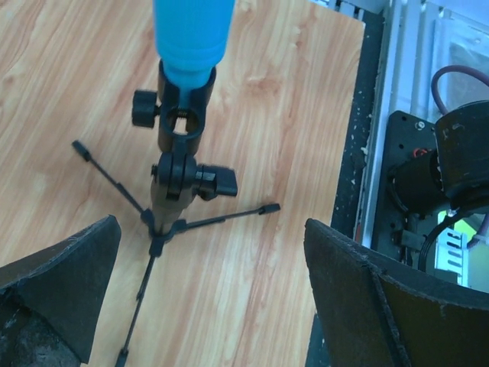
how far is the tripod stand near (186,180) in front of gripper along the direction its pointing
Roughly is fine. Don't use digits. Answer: One centimetre.
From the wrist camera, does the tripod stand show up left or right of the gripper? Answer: Left.
